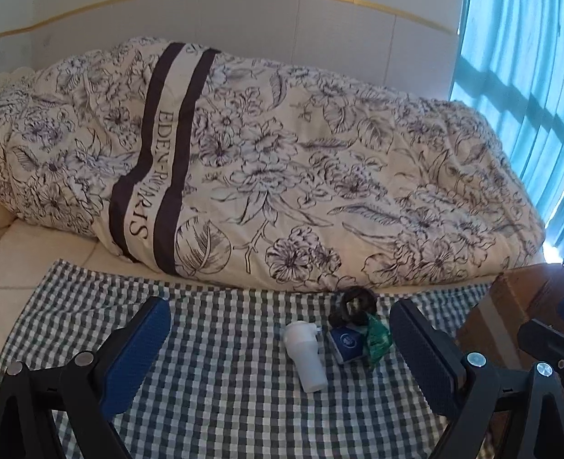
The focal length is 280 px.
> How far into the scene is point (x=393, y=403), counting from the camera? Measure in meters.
~0.308m
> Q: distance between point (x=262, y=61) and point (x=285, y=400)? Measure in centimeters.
~77.4cm
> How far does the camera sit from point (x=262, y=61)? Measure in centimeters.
~68.0cm
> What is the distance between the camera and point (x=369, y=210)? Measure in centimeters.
~49.3cm
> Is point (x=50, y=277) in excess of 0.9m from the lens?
No
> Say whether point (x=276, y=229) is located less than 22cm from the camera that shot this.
No
